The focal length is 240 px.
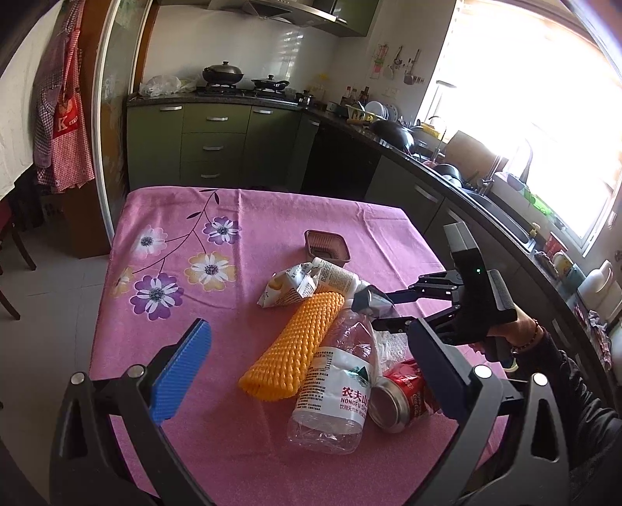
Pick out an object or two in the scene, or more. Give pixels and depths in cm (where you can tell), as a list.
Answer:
- pink flowered tablecloth [174,210]: 36.2 cm
- sink [486,194]: 102.0 cm
- red can [396,397]: 17.4 cm
- orange foam net [296,342]
- crushed water bottle [334,381]

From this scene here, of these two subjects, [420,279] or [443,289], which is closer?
[443,289]

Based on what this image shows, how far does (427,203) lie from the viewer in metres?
0.890

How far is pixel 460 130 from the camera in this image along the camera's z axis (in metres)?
1.165

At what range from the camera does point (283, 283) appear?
0.274 metres

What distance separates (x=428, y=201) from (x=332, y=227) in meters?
0.636

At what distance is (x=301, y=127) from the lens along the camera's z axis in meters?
1.601

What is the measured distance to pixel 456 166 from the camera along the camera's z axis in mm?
1113

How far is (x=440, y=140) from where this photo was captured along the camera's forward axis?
4.037ft

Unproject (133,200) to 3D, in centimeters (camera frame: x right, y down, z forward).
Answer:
(-31.6, -9.9, 34.0)

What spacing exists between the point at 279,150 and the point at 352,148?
0.723m

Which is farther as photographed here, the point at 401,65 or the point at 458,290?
the point at 401,65

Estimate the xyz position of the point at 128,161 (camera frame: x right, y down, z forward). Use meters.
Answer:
(-1.223, -0.634, 1.180)

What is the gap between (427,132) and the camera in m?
1.287

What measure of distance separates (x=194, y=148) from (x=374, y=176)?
119.7cm

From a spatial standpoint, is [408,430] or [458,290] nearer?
[408,430]

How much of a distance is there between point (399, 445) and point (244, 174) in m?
1.849

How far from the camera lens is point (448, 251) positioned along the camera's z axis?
83.6 centimetres
